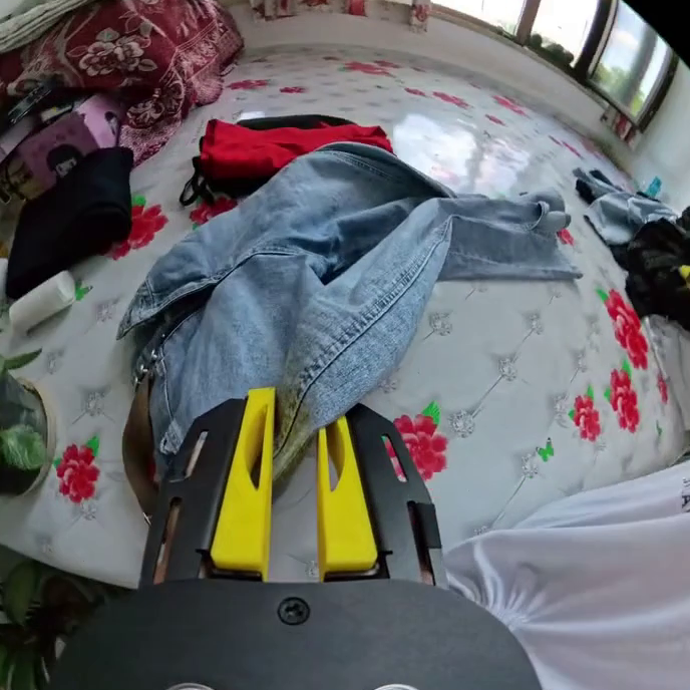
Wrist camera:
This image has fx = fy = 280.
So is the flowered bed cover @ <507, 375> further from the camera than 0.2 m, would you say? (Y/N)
Y.
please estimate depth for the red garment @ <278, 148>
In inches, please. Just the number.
16.1
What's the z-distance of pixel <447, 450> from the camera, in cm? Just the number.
29.3
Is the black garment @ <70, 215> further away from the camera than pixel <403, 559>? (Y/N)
Y.
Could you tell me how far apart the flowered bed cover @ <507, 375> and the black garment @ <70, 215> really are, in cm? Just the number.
66.1
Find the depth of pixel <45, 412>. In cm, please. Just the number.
21.2
